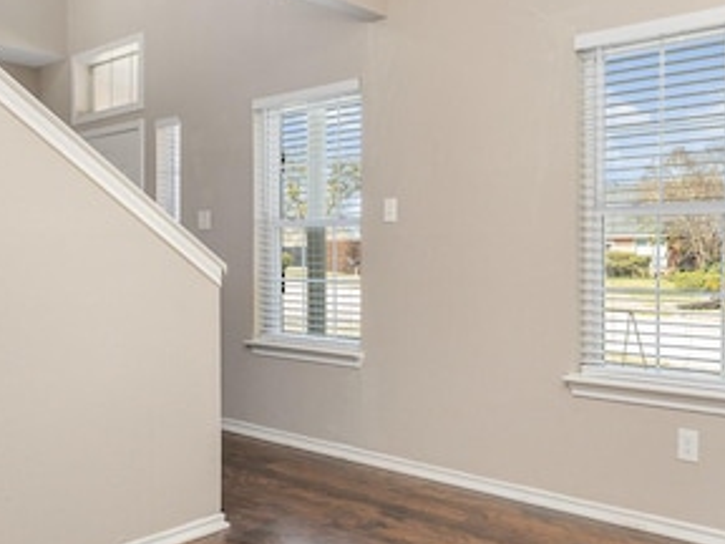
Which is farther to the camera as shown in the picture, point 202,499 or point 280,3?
point 280,3

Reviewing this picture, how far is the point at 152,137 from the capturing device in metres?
5.40

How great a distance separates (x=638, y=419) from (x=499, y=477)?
74 centimetres

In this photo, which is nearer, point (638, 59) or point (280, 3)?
point (638, 59)

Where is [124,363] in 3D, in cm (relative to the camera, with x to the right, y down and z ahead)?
(-87, 34, 294)

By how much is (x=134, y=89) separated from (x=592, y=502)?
4158 millimetres

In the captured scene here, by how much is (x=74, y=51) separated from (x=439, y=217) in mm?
3751

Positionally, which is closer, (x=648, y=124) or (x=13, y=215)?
(x=13, y=215)

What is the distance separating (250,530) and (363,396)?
44.4 inches

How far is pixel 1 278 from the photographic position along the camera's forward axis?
8.47ft

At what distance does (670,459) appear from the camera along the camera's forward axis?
311cm

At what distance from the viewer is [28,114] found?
2.61 metres

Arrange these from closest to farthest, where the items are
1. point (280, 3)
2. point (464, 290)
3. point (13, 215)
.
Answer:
point (13, 215)
point (464, 290)
point (280, 3)

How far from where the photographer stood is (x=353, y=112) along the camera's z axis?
13.9 feet

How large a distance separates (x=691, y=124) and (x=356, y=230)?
183 centimetres

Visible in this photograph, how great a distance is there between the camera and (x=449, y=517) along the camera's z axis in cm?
334

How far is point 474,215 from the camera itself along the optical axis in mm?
3664

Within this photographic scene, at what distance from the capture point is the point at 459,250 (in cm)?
373

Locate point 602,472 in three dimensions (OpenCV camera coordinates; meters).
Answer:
(1.02, 0.84, 3.30)

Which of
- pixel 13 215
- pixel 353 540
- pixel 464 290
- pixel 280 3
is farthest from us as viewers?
pixel 280 3

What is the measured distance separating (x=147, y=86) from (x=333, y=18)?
1801mm

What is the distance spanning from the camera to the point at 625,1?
3.16 metres

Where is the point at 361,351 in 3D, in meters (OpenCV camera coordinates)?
(0.00, 0.42, 4.18)
